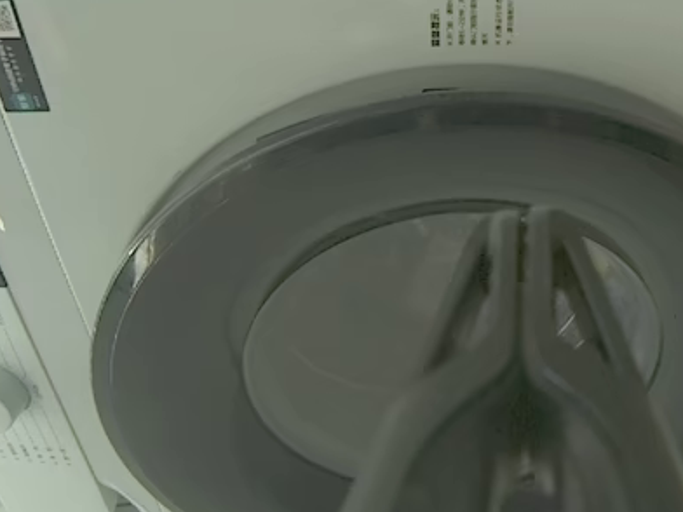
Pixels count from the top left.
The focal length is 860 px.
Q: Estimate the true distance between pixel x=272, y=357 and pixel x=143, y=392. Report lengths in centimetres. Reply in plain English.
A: Pixel x=272, y=357 and pixel x=143, y=392 are 8.0cm apart.
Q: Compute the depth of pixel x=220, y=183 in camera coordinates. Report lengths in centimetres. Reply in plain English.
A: From the lens, pixel x=220, y=183 is about 44.9cm away.
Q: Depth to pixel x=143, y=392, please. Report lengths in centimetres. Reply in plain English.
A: Pixel x=143, y=392 has a depth from the camera of 56.9cm.
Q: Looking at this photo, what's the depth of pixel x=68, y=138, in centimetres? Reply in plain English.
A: From the lens, pixel x=68, y=138 is about 46.7cm away.
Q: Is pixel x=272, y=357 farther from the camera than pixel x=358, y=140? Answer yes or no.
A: Yes.
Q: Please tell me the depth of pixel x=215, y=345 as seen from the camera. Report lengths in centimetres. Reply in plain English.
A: Judging by eye, pixel x=215, y=345 is 56.3cm from the camera.
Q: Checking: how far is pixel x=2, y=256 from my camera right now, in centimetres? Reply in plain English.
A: Relative to the camera, pixel x=2, y=256 sits at a depth of 52.6cm.
